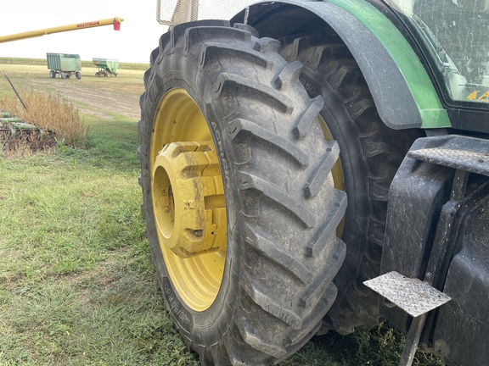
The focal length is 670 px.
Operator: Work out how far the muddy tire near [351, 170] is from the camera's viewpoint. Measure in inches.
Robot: 147.3 in.
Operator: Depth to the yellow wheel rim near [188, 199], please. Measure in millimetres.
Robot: 3979 mm.
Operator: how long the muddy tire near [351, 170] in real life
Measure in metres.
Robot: 1.638 m.
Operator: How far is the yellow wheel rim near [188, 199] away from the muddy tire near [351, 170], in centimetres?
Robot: 97.8 cm.
